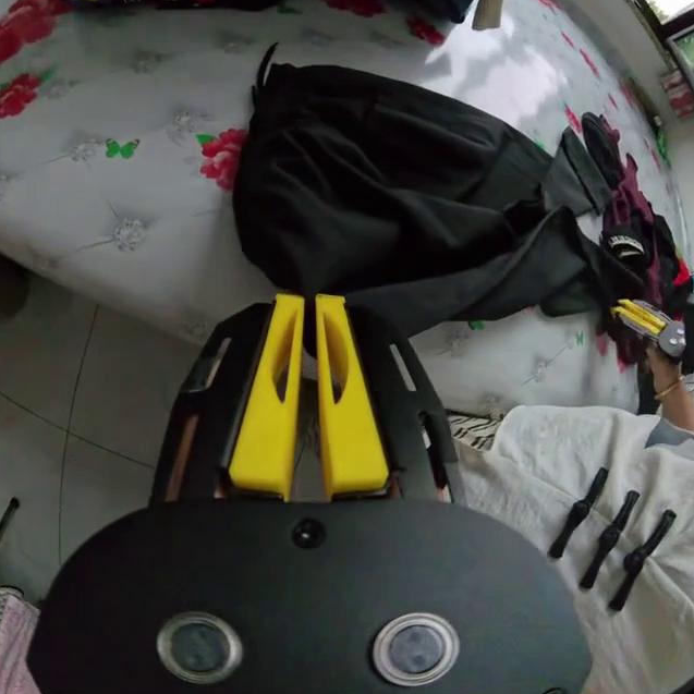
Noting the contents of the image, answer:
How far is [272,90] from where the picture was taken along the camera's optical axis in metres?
0.315

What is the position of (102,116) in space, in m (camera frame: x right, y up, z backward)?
(-0.318, 0.290, -0.236)

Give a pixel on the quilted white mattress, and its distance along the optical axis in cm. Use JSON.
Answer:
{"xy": [73, 135], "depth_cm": 22.4}

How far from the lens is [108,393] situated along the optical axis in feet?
3.558

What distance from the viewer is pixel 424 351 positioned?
421mm

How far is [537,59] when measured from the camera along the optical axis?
57.0 cm

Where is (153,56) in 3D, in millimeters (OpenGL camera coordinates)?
(-276, 411, -246)

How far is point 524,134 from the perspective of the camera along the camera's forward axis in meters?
0.512

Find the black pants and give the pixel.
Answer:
(378,198)

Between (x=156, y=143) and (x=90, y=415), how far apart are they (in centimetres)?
132.5

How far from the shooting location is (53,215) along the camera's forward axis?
233 mm

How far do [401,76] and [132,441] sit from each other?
5.168 feet

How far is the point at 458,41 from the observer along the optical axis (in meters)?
0.444

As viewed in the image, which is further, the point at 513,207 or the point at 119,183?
the point at 513,207

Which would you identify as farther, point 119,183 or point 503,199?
point 503,199

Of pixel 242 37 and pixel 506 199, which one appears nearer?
pixel 242 37

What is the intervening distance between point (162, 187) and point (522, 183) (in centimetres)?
62.0

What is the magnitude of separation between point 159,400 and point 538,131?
5.317 feet

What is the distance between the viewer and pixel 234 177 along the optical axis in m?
0.314
